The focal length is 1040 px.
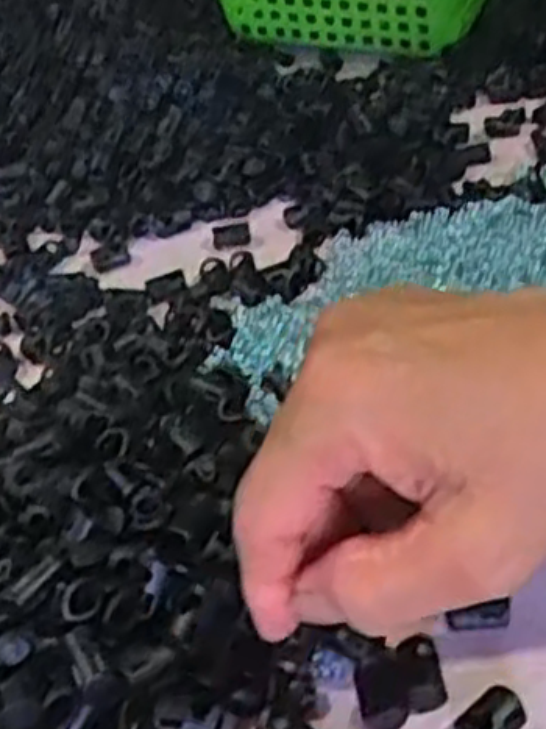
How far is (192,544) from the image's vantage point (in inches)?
13.39

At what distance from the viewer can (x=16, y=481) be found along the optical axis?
0.359 metres

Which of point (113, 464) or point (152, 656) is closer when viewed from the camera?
point (152, 656)

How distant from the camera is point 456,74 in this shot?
620 mm

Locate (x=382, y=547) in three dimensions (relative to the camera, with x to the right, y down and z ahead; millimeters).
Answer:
(28, 46, 266)

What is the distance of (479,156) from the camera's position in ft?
1.825

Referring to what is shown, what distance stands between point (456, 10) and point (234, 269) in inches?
10.38

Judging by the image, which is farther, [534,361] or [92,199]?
[92,199]

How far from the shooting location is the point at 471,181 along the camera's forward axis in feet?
1.720

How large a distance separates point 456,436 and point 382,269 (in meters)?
0.223

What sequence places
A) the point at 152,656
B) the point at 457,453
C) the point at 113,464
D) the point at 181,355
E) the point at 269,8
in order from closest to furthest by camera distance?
the point at 457,453 → the point at 152,656 → the point at 113,464 → the point at 181,355 → the point at 269,8

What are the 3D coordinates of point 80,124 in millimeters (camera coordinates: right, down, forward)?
(-109, -136, 581)

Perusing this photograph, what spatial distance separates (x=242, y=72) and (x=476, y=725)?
38.9 centimetres

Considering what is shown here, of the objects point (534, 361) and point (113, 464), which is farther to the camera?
point (113, 464)

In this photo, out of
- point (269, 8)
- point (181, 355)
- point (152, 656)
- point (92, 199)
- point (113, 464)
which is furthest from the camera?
point (269, 8)

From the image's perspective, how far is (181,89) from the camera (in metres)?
0.577

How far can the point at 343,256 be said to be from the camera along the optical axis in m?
0.489

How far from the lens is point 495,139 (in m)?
0.566

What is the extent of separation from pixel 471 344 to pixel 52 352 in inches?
9.80

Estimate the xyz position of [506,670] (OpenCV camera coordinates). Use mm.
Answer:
(70, 91, 320)

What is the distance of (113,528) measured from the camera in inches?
13.45

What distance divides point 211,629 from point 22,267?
0.248m

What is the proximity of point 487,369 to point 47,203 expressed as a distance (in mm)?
350
